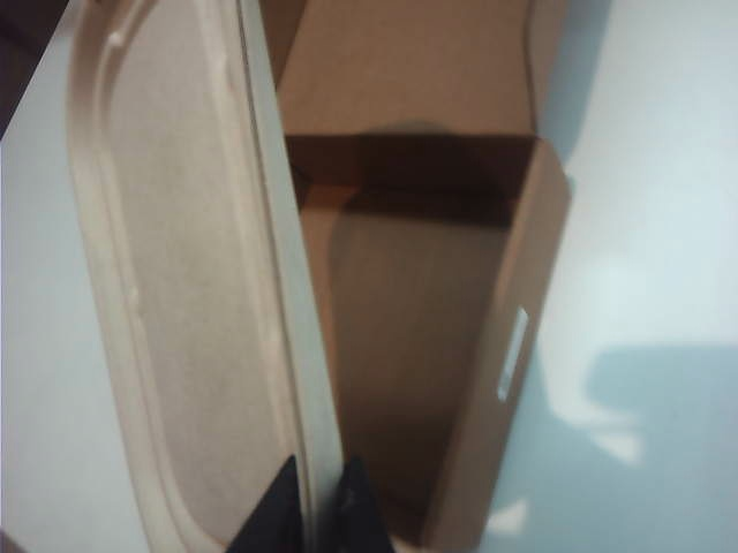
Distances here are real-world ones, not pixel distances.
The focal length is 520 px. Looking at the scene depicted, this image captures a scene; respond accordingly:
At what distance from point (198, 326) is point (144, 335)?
0.037 m

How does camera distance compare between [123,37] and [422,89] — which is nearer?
[123,37]

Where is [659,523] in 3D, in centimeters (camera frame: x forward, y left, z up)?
(22.2, -12.0, -10.5)

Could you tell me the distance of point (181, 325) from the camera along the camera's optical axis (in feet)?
0.515

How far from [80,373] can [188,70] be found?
441 mm

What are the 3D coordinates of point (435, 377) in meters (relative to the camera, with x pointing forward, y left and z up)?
(0.297, -0.034, -0.058)

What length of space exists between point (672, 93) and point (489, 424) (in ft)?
0.659

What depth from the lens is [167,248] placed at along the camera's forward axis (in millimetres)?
161

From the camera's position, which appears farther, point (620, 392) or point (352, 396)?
point (352, 396)

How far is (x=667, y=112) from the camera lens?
0.279 meters

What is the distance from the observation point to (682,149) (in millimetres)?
269

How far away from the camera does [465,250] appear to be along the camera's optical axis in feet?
1.031

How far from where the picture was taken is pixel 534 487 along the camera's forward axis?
25.2 centimetres

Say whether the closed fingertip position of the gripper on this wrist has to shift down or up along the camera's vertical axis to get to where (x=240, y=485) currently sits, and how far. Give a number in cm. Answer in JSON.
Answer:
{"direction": "down", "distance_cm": 1.8}

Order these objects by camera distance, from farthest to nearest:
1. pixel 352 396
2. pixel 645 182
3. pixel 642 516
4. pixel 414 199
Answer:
pixel 414 199, pixel 352 396, pixel 645 182, pixel 642 516

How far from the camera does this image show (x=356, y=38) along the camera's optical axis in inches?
13.12

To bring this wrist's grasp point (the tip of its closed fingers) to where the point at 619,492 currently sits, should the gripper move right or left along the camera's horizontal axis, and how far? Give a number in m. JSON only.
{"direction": "right", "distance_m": 0.117}

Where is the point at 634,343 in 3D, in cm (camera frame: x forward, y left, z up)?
(25.0, -12.3, -3.3)

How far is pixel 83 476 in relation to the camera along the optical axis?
1.436ft

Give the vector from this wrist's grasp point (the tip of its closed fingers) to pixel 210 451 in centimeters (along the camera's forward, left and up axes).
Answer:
(5.3, 3.8, -1.3)

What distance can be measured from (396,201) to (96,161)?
20.2 centimetres

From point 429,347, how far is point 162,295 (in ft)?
0.574

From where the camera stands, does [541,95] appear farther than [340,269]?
No

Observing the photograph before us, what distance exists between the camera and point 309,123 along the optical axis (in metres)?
0.337

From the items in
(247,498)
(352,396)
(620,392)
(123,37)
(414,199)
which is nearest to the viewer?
(247,498)

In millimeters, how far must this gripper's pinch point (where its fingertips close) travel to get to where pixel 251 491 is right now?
49

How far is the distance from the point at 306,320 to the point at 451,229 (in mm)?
234
